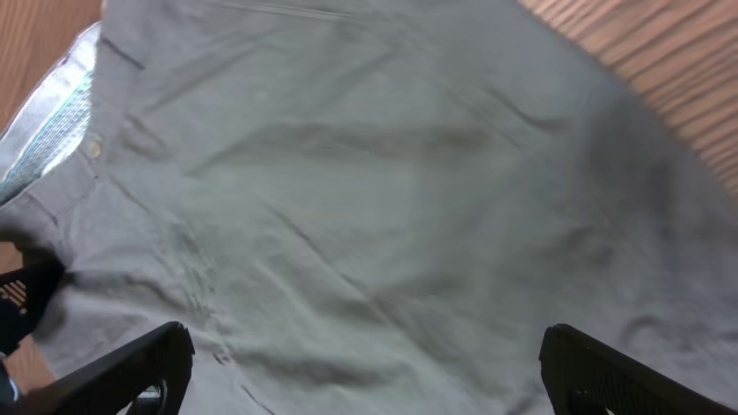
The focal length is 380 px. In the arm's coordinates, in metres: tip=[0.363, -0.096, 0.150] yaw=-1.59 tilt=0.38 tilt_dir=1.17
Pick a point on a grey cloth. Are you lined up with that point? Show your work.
Grey cloth: at (385, 189)
Going straight down, the gripper lands at: (453, 195)
Error right in the image ≈ -0.045 m
Error up in the image ≈ -0.001 m
Image right, in the arm's axes = (cos(yaw), sin(yaw)) = (cos(-1.59), sin(-1.59)) = (-0.019, -1.000)
Image up, in the arm's axes = (-sin(yaw), cos(yaw)) = (1.000, -0.019)
Move = error right × image right + error up × image up = -0.045 × (-0.019, -1.000) + (-0.001) × (1.000, -0.019) = (0.000, 0.045) m
Target = tip + move = (0.363, -0.096) + (0.000, 0.045) = (0.363, -0.051) m
Length of the move = √(0.000² + 0.045²) = 0.045 m
Lined up (within 0.02 m)? 0.045 ≥ 0.02, so no
